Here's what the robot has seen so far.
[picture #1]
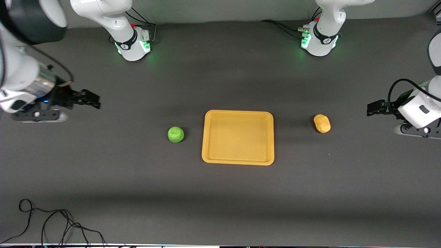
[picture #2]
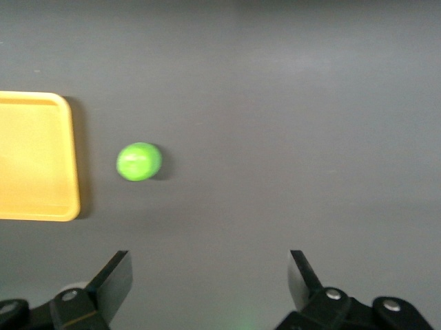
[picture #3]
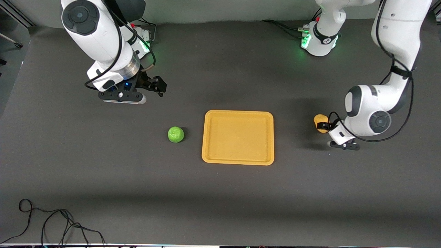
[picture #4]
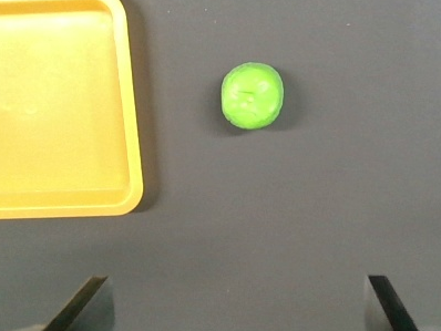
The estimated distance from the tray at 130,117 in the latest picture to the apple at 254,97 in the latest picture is 15.1 cm.
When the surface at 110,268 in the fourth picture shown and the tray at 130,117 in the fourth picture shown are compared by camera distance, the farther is the surface at 110,268 in the fourth picture shown.
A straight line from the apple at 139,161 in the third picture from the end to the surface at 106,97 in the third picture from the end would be 15.7 cm long.
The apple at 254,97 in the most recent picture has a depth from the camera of 44.1 cm.
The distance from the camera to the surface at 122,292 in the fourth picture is 59.1 cm.
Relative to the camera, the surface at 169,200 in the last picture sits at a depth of 55.2 cm.
